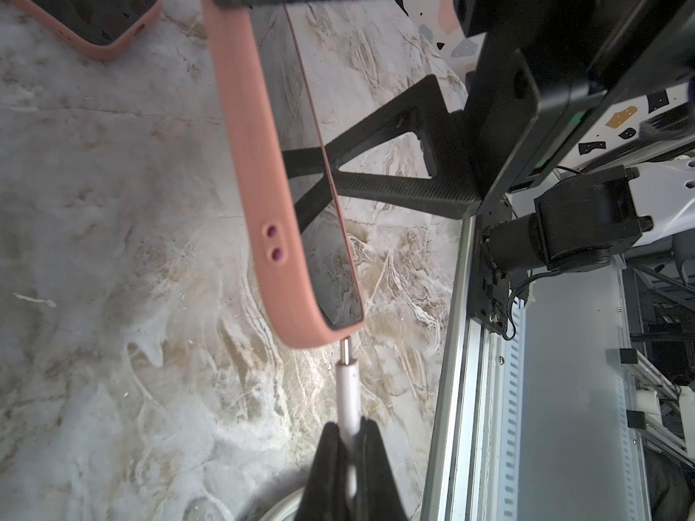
Depth-wise, pixel x=588, y=284 exceeds pixel x=498, y=271 by 8.1 in.
From pixel x=172, y=123 to pixel x=588, y=284 it is 28.5 in.
The straight-line distance between pixel x=382, y=112 and pixel x=238, y=317 is 6.0 in.
Pixel x=109, y=41 appears at a camera distance of 7.6 in.
The direct distance between pixel x=109, y=41 and pixel x=302, y=468 works out to 11.6 in.
Between pixel x=382, y=112 and pixel x=302, y=468, the more distant from the lens is pixel x=302, y=468.
Measured from the camera, pixel x=172, y=123 is 8.4 in away.
By my estimate, pixel x=238, y=317 is 8.1 in from the camera.
